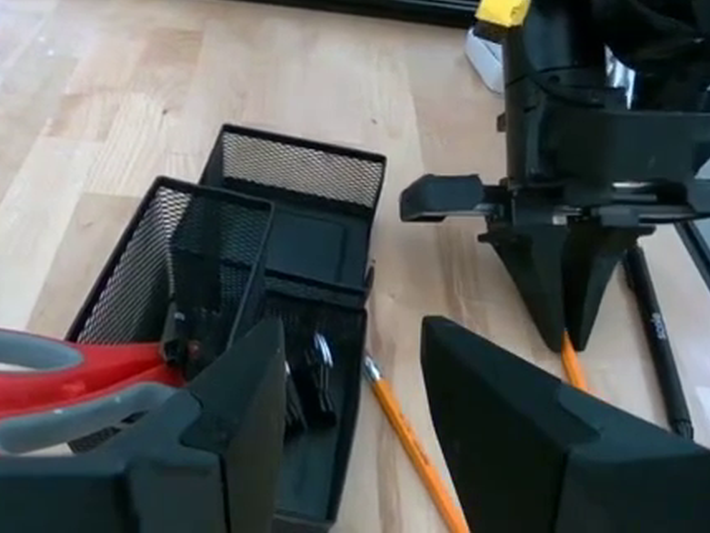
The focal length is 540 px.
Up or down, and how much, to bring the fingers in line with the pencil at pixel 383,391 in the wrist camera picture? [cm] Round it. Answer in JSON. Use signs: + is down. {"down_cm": 11}
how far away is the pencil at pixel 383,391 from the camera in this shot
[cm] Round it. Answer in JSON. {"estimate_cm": 28}
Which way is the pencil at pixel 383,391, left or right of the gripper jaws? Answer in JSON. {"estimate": "right"}
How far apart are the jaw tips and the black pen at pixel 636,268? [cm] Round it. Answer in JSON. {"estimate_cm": 32}
